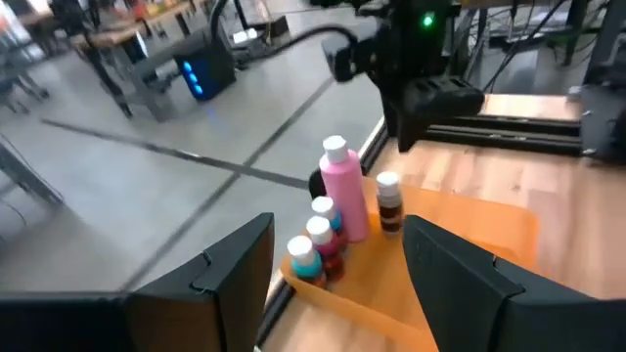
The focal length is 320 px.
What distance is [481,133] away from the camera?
21.84 inches

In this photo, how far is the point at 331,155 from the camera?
0.377 meters

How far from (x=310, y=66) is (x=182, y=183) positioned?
1.679 meters

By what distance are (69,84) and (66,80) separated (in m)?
0.138

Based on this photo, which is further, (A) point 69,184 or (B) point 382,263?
(A) point 69,184

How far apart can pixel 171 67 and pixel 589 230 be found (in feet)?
10.673

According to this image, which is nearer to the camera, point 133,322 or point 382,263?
point 133,322

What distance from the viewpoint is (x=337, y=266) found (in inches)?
15.84

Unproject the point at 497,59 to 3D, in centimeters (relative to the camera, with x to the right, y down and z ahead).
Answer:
(124.5, -82.0, 214.5)

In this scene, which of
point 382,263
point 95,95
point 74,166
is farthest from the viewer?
point 95,95

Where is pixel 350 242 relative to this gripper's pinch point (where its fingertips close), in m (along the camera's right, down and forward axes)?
(0.042, 0.073, 0.355)

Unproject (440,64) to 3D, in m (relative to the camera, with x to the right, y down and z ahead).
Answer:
(0.113, -0.104, 0.285)

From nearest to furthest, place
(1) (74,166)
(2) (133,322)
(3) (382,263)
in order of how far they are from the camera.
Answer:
(2) (133,322) → (3) (382,263) → (1) (74,166)

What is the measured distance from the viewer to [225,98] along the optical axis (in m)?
2.878

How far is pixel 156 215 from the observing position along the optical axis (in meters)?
1.820

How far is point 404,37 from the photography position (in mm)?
273

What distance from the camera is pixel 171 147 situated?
2.401m

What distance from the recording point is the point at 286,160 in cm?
194.8

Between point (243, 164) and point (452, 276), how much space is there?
200.8cm

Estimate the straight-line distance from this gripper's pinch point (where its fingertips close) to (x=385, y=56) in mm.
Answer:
223

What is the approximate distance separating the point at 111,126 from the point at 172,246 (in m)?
1.893

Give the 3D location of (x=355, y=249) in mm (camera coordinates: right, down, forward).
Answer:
(58, 102, 455)

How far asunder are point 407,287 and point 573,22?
7.910 ft

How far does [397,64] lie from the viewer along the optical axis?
0.285 m

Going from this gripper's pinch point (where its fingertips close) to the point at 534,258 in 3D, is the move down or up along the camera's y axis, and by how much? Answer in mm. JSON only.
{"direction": "down", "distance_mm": 70}

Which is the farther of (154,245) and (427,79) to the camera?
(154,245)

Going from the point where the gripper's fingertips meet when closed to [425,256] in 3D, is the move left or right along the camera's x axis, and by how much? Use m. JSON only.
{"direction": "right", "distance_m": 0.021}
